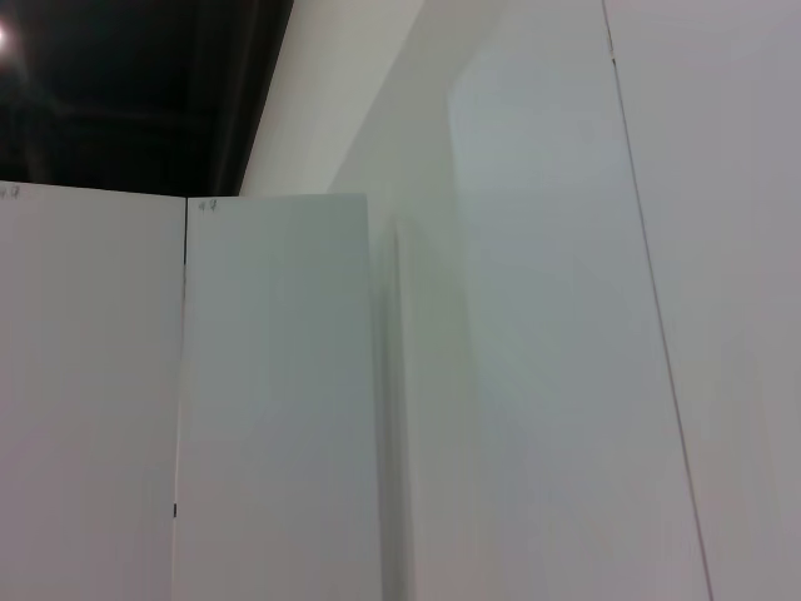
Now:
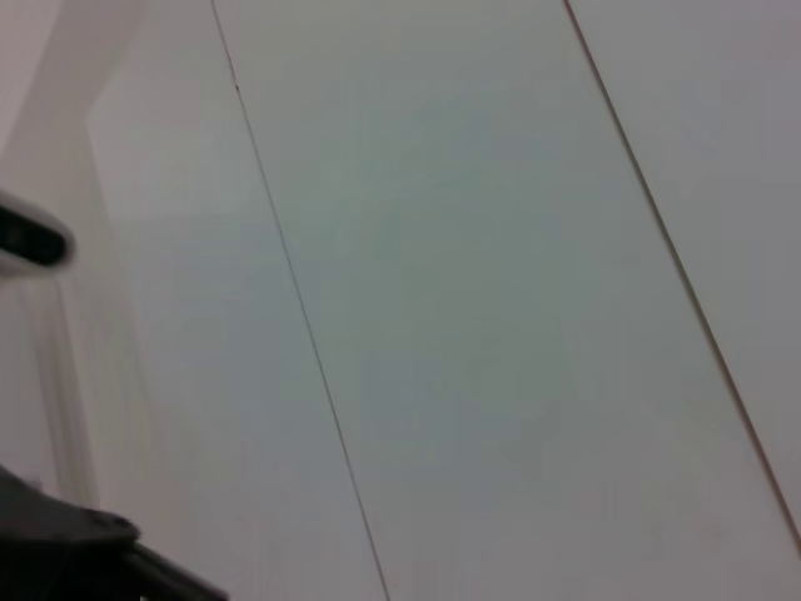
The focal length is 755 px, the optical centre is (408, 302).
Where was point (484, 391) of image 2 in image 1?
out of view
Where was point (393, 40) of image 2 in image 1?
out of view
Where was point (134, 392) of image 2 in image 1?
[460, 355]
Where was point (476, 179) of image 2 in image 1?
out of view
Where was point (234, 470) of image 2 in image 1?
[554, 452]
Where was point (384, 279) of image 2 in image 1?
[777, 278]
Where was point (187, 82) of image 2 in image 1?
[564, 51]
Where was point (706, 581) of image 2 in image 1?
out of view
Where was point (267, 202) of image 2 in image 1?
[636, 179]
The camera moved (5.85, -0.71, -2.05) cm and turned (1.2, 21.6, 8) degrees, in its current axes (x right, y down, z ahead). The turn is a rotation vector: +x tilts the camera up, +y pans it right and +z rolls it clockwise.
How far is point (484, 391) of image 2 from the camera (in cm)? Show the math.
Same point in image 1: out of view, so can't triangulate
Estimated depth ~ 54.5 cm
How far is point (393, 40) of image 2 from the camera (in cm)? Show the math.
Same point in image 1: out of view, so can't triangulate
Estimated depth ~ 58.2 cm
